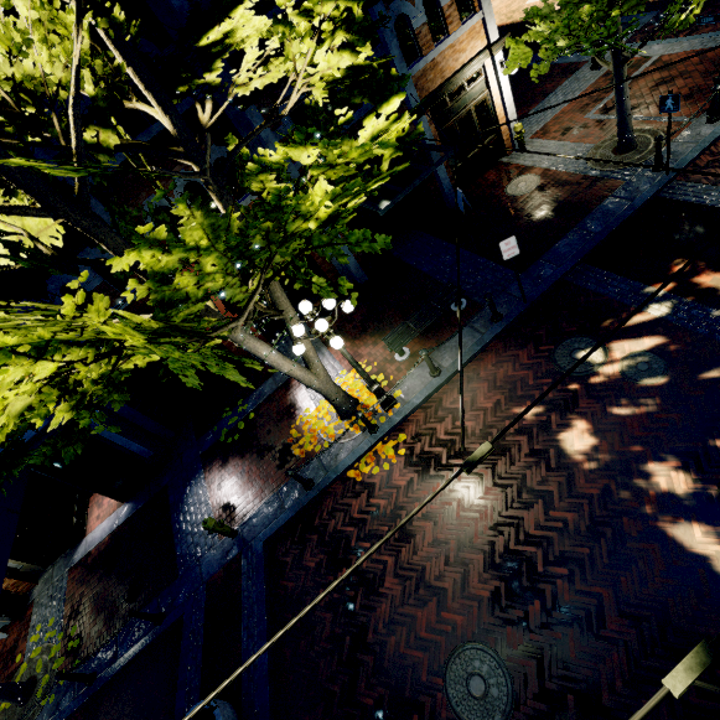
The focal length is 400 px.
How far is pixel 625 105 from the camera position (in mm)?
9892

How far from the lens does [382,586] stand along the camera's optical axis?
7.46 metres

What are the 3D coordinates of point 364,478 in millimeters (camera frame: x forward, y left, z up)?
(8968, -110, -2654)

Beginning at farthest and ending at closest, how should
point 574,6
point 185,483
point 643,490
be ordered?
point 185,483
point 574,6
point 643,490

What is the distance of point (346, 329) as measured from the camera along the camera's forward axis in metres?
12.2

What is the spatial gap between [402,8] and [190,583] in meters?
15.0

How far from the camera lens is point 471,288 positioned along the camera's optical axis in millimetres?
10611

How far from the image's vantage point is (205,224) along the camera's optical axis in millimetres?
4819

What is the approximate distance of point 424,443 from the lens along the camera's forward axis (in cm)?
876

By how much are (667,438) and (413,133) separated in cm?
632

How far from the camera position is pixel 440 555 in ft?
23.9

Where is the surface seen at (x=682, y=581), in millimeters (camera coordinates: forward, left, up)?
(5561, -4456, -3061)

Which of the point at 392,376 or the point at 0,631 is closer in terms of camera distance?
the point at 392,376

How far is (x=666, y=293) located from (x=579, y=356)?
216 centimetres

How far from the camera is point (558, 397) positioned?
789 cm

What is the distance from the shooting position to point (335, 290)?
12893 mm

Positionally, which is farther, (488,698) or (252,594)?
(252,594)

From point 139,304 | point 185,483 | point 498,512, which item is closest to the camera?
point 498,512

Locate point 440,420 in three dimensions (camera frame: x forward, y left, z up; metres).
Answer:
(8.89, -1.80, -1.35)

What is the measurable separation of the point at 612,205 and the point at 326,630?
11601mm

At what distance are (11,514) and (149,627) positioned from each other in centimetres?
400

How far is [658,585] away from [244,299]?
297 inches

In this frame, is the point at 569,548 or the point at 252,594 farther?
the point at 252,594
